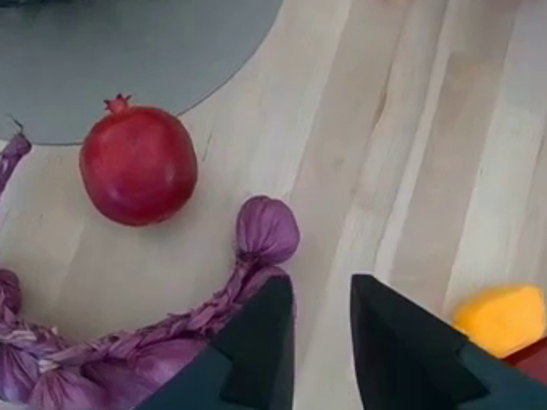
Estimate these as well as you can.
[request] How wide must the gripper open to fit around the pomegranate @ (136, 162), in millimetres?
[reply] 78 millimetres
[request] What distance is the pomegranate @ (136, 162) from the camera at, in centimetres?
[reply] 33.2 centimetres
